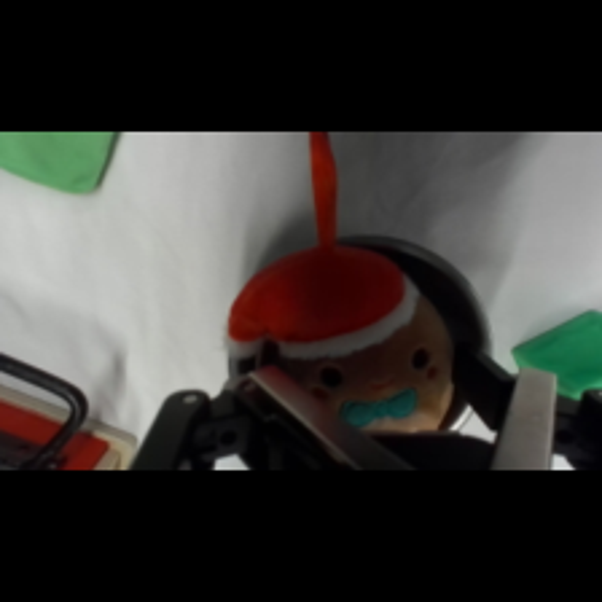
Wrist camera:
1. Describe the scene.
A robot gripper reaches over a round plush toy with a face, a red and white hat and a teal bow tie, which sits in a dark round container on a white cloth surface. Green items lie at the upper left and on the right. At the lower left is a red and cream object with a black, handle-like bar.
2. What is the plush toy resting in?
The plush toy is in a dark, round pan or bowl.
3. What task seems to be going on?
Picking up or placing a plush toy.
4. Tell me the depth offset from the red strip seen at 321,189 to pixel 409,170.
Roughly 5.2 cm.
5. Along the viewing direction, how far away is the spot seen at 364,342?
Roughly 12.3 cm.
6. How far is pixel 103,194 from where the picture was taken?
Roughly 18.6 cm.
